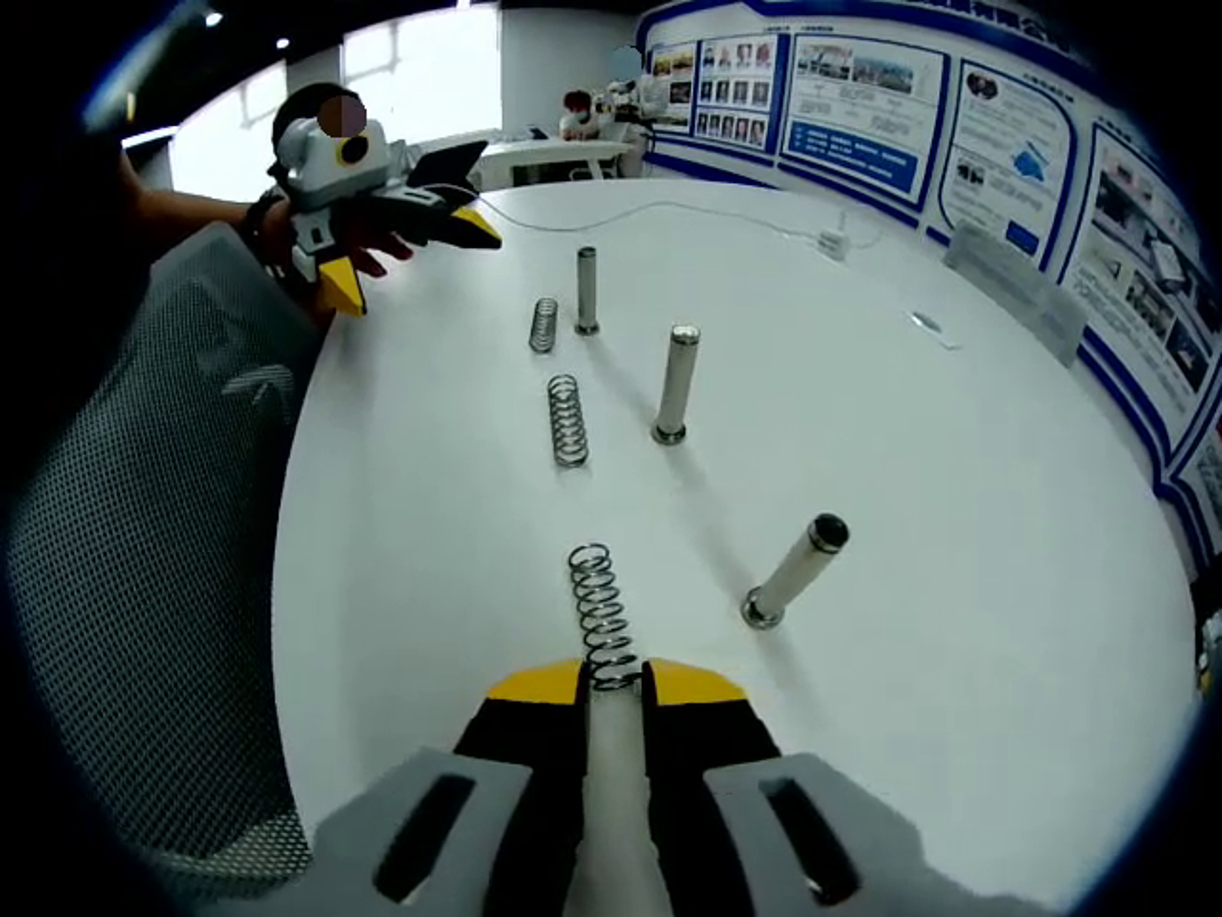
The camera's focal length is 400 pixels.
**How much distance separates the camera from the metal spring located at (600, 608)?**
The z-distance from the camera to the metal spring located at (600, 608) is 141 mm.

